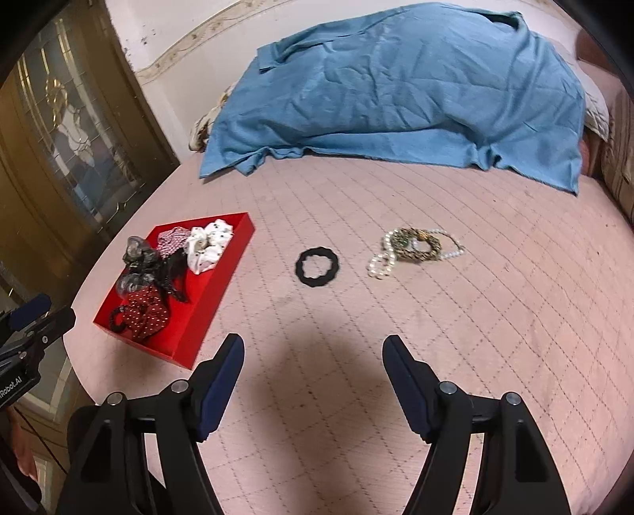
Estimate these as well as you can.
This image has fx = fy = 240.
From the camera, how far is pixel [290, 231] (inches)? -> 13.8 in
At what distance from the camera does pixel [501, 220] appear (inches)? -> 10.3 in
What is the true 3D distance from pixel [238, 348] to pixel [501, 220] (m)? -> 0.358 m
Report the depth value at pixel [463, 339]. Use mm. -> 193 mm
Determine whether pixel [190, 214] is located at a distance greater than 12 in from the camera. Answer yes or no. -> yes
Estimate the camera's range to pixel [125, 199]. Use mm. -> 861 mm
